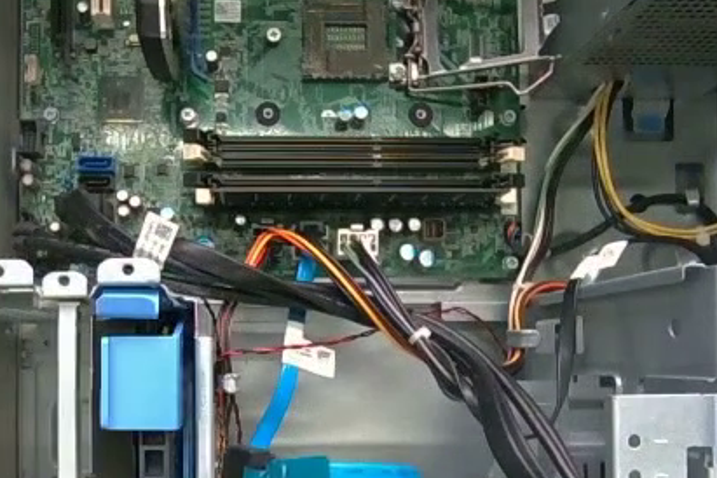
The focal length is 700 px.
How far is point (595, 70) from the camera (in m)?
0.318
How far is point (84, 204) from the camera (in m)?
0.280
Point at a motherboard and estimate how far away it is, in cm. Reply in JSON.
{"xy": [229, 70], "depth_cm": 33.8}
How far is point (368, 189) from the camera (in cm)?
31.3
